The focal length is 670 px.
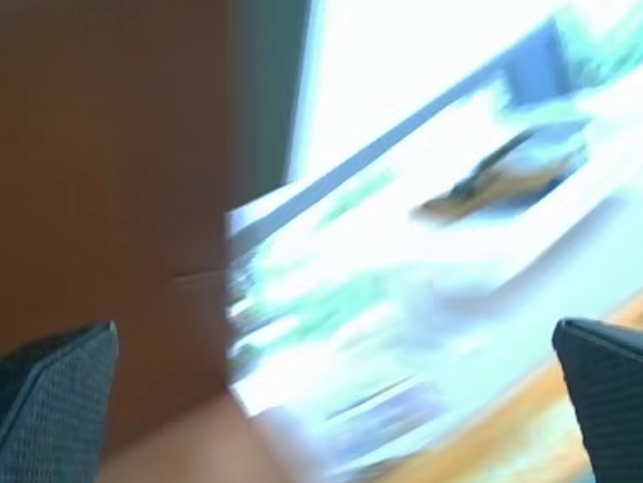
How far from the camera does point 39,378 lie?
7.3 cm

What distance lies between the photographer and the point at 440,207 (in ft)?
3.012

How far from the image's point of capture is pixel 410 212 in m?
0.903

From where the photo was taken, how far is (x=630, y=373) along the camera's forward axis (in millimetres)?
87

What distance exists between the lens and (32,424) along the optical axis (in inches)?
2.73

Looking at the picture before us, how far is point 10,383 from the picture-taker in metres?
0.072

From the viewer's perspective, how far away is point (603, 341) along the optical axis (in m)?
0.095
